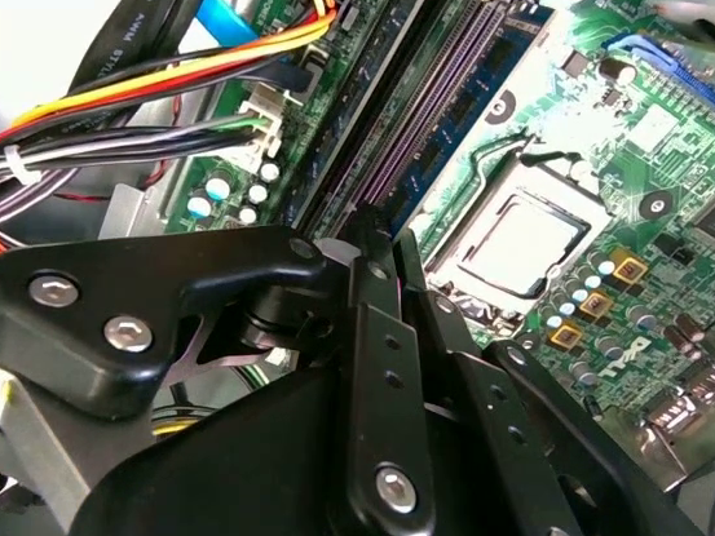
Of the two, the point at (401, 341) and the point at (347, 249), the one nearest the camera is the point at (401, 341).
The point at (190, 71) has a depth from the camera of 11cm.
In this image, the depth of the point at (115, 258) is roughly 8cm.
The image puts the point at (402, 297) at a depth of 14cm.
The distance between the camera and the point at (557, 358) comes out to 23cm.
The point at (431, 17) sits 15cm from the camera.
